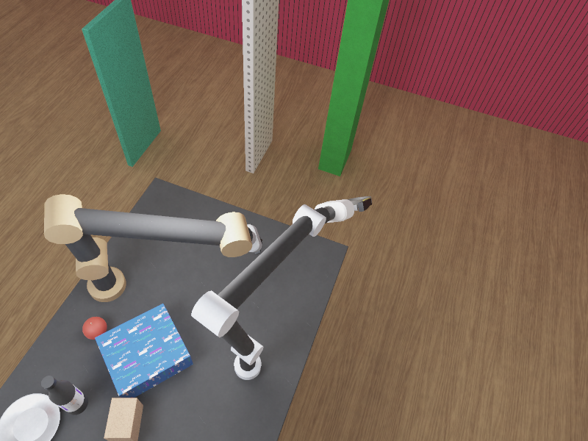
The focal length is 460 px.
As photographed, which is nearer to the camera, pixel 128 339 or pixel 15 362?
pixel 128 339

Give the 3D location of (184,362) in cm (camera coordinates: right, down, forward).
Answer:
(-32.2, 41.9, 135.9)

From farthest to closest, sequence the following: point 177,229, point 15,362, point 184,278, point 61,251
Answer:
point 61,251
point 15,362
point 184,278
point 177,229

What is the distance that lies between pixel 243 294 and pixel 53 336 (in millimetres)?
835

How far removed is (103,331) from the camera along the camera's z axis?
1.406 meters

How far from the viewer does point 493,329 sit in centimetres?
255.0

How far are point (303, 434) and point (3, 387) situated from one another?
1.335m

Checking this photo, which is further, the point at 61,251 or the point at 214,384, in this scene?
the point at 61,251

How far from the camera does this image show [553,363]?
2466 millimetres

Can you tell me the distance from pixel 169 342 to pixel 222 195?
1663 mm

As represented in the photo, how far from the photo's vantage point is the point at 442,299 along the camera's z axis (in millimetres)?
2632

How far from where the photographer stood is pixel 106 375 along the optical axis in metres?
1.372

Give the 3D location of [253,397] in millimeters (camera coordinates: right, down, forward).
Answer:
(-119, 524, 1368)

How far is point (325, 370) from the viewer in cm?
235.8

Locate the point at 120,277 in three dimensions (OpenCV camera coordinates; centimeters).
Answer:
(-56.9, 18.7, 151.6)

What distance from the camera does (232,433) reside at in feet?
4.295

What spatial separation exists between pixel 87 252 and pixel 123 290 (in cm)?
26.4

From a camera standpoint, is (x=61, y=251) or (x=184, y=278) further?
(x=61, y=251)

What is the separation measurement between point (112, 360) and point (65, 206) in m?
0.462

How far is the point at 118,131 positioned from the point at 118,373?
1823mm

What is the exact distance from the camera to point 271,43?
8.220 ft

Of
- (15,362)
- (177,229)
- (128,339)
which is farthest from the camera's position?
(15,362)

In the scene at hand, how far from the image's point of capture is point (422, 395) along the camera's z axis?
232.1cm
